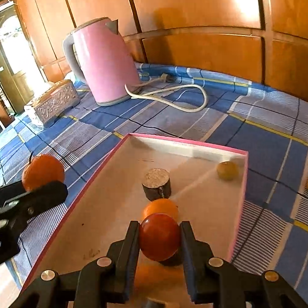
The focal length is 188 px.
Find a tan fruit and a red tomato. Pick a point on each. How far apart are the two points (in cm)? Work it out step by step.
Tan fruit: at (227, 170), depth ~ 22.7 cm
Red tomato: at (160, 241), depth ~ 10.5 cm
Difference across the image ~ 9.7 cm
Depth difference = 22.7 - 10.5 = 12.2 cm
Distance = sqrt(difference across the image**2 + depth difference**2) = sqrt(9.7**2 + 12.2**2) = 15.6 cm
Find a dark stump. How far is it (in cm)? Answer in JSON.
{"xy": [156, 185], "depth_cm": 21.6}
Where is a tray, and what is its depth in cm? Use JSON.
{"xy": [185, 143], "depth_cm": 26.6}
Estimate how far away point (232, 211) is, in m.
0.20
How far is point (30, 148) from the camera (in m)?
0.43
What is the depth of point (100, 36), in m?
0.34
